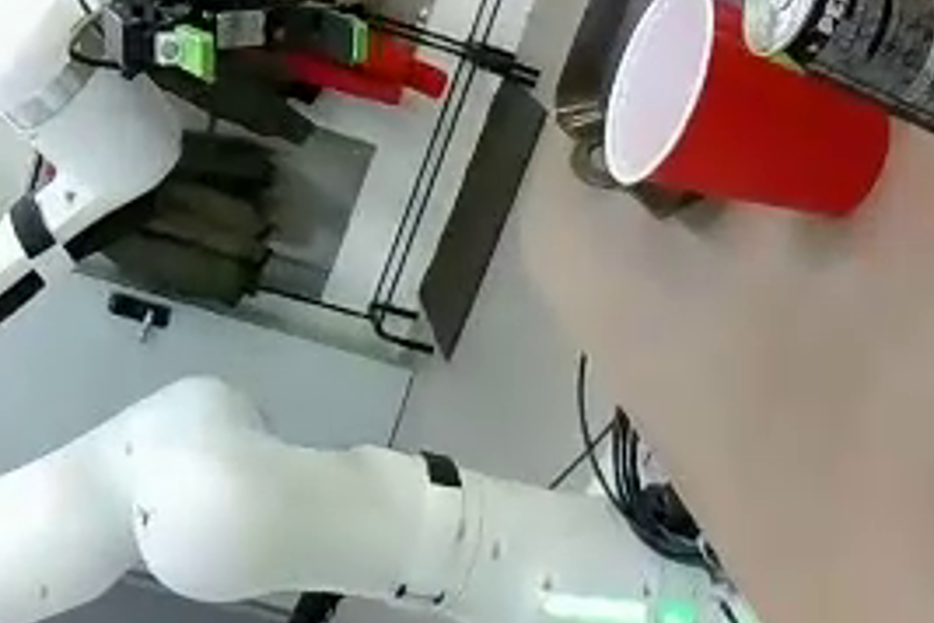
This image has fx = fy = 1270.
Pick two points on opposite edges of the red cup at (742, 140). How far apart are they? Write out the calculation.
Actual size ≈ 12.3 cm
Edge pixels: (623, 54), (841, 212)
Size in pixels = √((841 - 623)² + (212 - 54)²) = 269 px
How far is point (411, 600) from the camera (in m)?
0.889
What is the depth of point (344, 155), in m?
4.366
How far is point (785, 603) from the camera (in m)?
0.515
